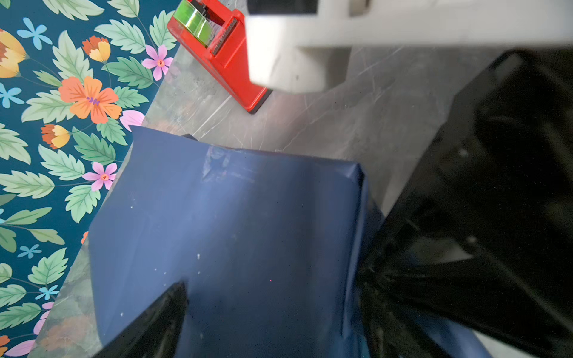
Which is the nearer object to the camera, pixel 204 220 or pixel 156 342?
pixel 156 342

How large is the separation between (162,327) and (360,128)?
6.20 inches

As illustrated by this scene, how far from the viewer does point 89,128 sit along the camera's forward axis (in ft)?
1.224

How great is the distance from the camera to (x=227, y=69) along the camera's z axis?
0.582 ft

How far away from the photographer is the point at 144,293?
113 millimetres

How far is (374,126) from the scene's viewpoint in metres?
0.144

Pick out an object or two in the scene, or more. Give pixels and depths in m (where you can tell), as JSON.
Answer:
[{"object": "dispenser", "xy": [229, 55], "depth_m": 0.172}, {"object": "paper", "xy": [242, 223]}]

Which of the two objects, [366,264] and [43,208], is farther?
[43,208]

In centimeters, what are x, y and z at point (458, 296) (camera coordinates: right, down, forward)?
(6.9, 4.0, 7.4)

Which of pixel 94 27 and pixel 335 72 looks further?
pixel 94 27

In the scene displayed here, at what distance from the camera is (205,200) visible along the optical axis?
4.30 inches

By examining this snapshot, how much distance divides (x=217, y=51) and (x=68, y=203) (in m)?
0.445

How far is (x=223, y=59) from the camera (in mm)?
172

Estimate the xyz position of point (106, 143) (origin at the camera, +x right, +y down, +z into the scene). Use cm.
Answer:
(-33.5, -7.1, 39.7)

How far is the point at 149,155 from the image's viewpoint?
15.1 centimetres

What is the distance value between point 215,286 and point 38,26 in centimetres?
46.3

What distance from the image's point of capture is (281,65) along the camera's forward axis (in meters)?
0.064

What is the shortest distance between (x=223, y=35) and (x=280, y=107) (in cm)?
7.4
